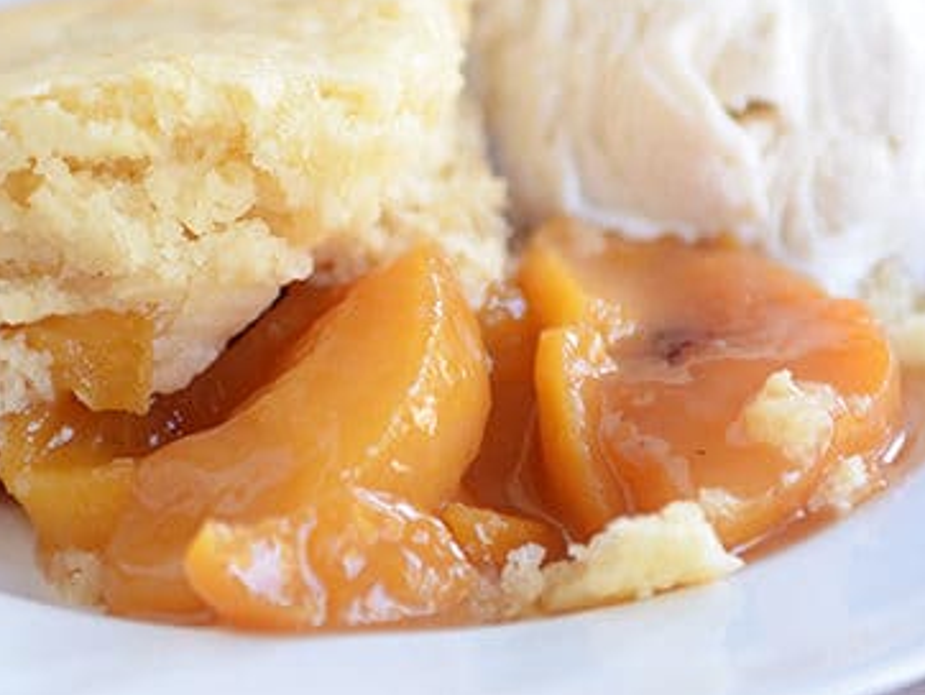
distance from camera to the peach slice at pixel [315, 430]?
18.9 in

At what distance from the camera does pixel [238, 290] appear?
19.7 in

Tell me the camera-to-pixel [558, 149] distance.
21.2 in

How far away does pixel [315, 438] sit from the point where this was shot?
18.9 in

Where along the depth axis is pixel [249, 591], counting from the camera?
18.3 in

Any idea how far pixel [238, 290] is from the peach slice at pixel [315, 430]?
1.0 in

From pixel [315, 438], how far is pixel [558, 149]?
3.0 in

